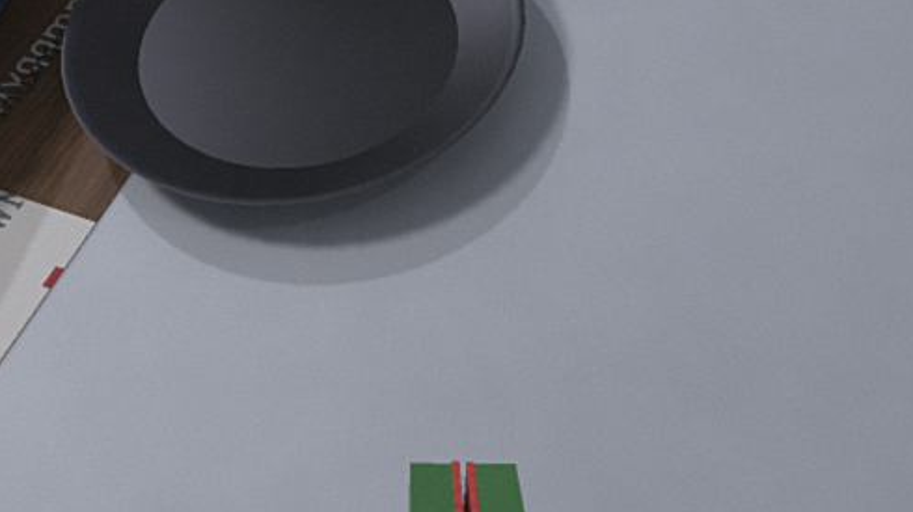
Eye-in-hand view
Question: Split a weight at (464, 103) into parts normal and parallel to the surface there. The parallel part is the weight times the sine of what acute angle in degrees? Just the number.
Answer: 29

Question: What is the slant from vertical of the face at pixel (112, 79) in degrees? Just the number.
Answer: 61

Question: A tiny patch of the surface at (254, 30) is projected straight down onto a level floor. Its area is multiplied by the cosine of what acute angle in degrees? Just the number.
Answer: 0

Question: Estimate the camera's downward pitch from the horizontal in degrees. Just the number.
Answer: 59

